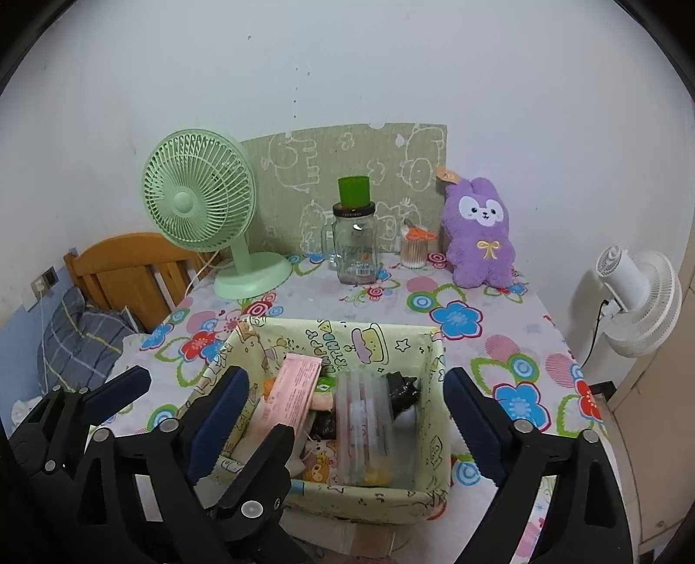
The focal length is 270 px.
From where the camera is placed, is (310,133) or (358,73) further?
(310,133)

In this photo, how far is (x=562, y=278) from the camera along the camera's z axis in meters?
0.551

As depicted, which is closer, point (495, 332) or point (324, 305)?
point (495, 332)

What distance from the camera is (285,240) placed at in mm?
613

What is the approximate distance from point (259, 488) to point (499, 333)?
37.3 centimetres

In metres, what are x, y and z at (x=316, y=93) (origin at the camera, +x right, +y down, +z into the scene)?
(-0.056, -0.404, 0.416)

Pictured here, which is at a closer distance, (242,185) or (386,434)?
(386,434)

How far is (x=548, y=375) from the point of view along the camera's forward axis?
0.264m

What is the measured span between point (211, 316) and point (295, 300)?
6.29 inches

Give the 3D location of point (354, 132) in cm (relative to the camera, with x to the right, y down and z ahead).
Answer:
(1.8, -32.8, 45.8)

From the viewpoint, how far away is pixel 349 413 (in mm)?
204

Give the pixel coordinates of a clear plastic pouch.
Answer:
(363,430)

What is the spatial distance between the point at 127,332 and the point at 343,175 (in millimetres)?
879

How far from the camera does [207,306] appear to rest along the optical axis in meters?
0.473

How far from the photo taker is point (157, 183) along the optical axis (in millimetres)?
321

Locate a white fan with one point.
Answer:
(639, 300)

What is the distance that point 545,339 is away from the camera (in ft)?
1.037

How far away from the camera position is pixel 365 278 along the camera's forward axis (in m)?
0.469

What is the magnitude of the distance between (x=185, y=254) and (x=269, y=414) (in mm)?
589
